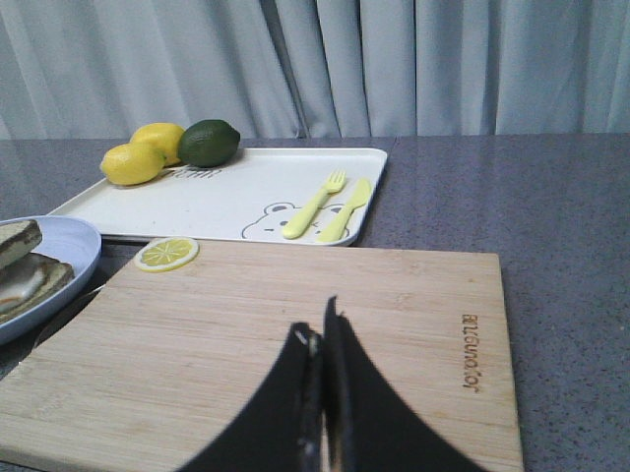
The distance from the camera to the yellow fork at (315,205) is 20.7 inches.
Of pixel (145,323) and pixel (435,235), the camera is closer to pixel (145,323).
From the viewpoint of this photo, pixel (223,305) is 14.7 inches away.
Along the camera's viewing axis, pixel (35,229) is 16.4 inches out.
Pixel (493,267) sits 14.8 inches from the camera.
